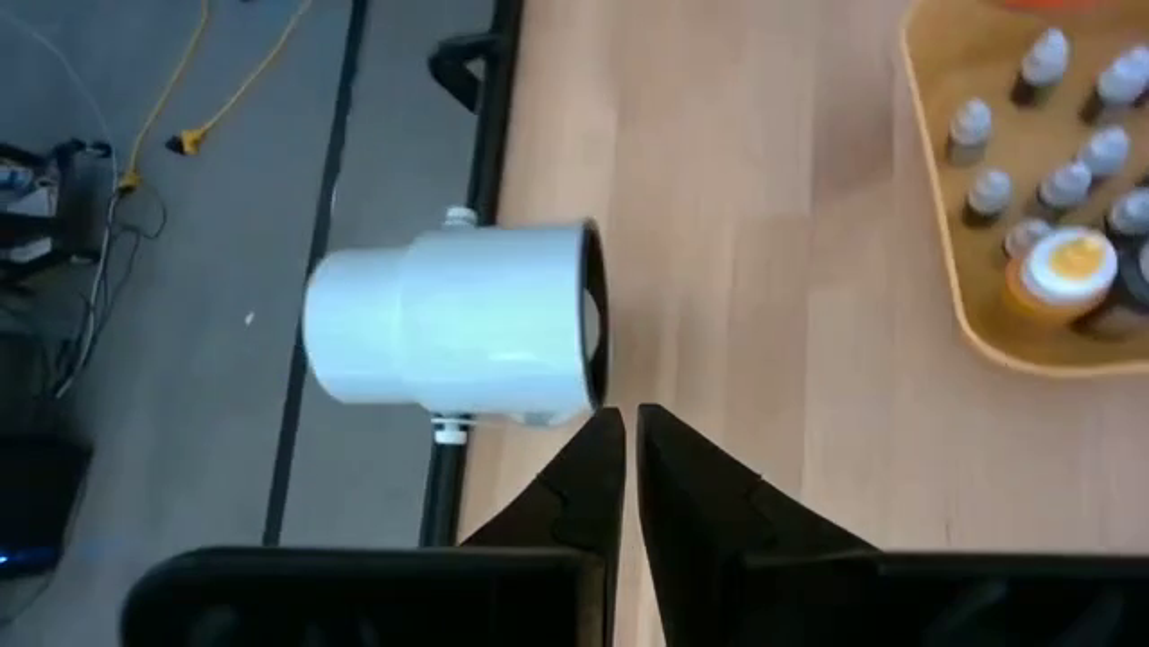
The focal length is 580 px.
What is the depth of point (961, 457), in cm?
30.9
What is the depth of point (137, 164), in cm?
235.0
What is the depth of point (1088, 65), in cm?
31.5
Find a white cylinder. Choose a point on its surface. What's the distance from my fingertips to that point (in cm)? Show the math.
Where the fingertips would meet: at (633, 431), depth ≈ 11.0 cm
White cylinder: at (451, 333), depth ≈ 28.3 cm
Forward = object depth - fingertip depth = 28.3 - 11.0 = 17.3 cm
Right of the fingertips ≈ -7.2 cm
Down from the fingertips ≈ -1.7 cm
Straight-line distance = √(forward² + right² + down²) = √(17.3² + (-7.2)² + (-1.7)²) = 18.8 cm
